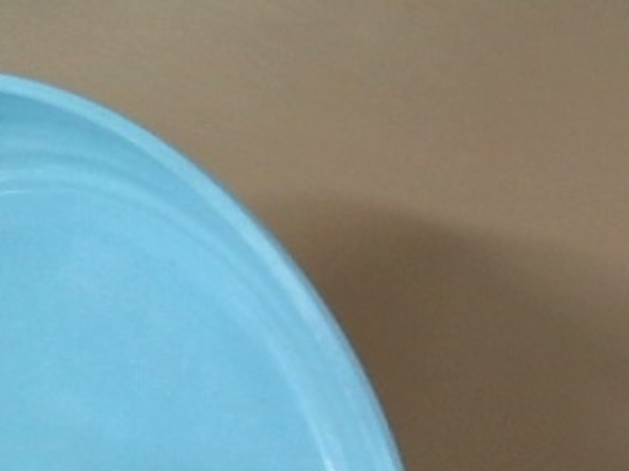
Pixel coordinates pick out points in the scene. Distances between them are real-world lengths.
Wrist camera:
Query: Please give distance of the spot at pixel (600, 460) from the spot at pixel (609, 283).
Result: Between the spot at pixel (600, 460) and the spot at pixel (609, 283), the distance is 66 mm.
Query: what depth is the spot at pixel (483, 417) at
Result: The z-distance from the camera to the spot at pixel (483, 417) is 321 mm.
Query: Depth reading at the spot at pixel (600, 460)?
Result: The camera sees the spot at pixel (600, 460) at a depth of 311 mm.
Query: Can you estimate how far the spot at pixel (591, 368) is from the spot at pixel (72, 145)?
Result: A straight line from the spot at pixel (72, 145) to the spot at pixel (591, 368) would be 203 mm long.
Query: What distance is the spot at pixel (591, 368) from the camera at?
Result: The camera is separated from the spot at pixel (591, 368) by 309 mm.
Query: For this image, determine the depth of the spot at pixel (389, 343).
Result: As far as I can tell, the spot at pixel (389, 343) is 327 mm from the camera.
